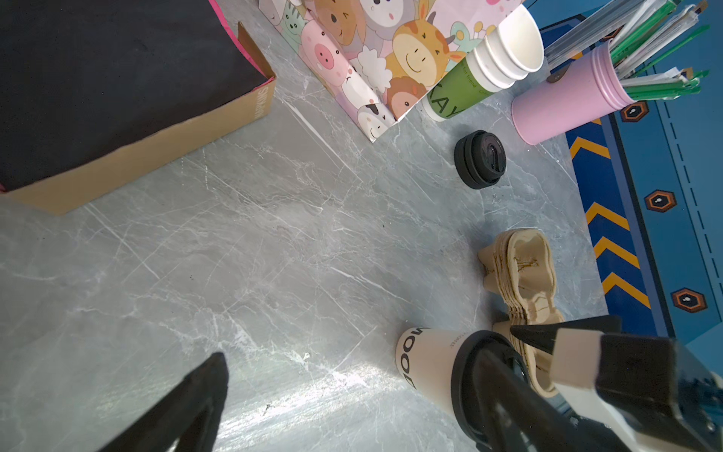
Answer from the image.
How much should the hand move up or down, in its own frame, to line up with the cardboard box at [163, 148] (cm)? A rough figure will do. Up by 4 cm.
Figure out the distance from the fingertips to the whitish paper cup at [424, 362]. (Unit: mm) 211 mm.
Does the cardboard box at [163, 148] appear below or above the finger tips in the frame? Above.
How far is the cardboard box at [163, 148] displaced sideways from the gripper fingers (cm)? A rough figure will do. Left by 16 cm.
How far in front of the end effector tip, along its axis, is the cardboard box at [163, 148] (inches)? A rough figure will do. 6 in.
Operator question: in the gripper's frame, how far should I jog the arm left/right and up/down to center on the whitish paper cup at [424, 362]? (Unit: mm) Right by 76 mm, down by 159 mm.
